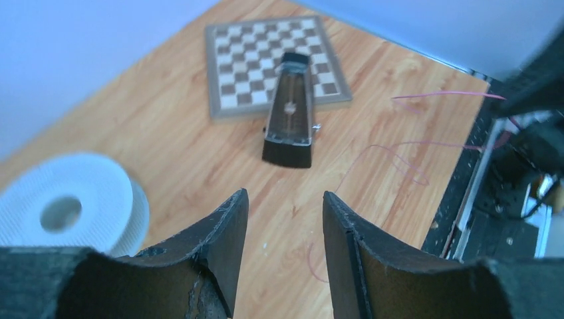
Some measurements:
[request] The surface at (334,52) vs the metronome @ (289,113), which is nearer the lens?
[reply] Going with the metronome @ (289,113).
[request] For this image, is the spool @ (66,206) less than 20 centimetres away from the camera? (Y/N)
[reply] N
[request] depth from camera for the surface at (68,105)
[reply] 57.6 centimetres.
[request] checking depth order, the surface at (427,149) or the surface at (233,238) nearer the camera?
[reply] The nearer one is the surface at (233,238).
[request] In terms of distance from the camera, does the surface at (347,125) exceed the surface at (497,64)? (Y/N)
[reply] N
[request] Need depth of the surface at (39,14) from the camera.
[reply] Approximately 46.7 centimetres.
